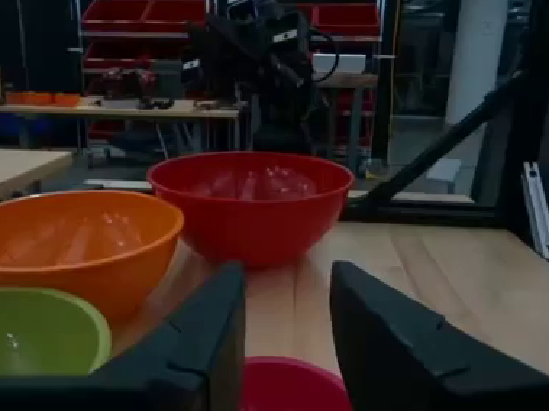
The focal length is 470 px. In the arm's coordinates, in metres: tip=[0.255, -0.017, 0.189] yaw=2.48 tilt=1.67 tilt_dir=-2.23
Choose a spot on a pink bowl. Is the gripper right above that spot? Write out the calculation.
Pink bowl: pixel (287, 410)
Spot straight below the gripper: below the picture
Offset right in the picture ≈ 0.019 m
Offset up in the picture ≈ 0.177 m
Picture right, in the arm's axes = (cos(yaw), sin(yaw)) = (cos(2.48), sin(2.48)) = (-0.789, 0.614)
Picture up, in the arm's axes = (-sin(yaw), cos(yaw)) = (-0.614, -0.789)
Move = offset right × picture right + offset up × picture up = 0.019 × (-0.789, 0.614) + 0.177 × (-0.614, -0.789) = (-0.124, -0.128) m
New position = tip + move = (0.255, -0.017) + (-0.124, -0.128) = (0.131, -0.145) m
Length of the move = √((-0.124)² + (-0.128)²) = 0.178 m
Lined up (within 0.02 m)? 0.178 ≥ 0.02, so no
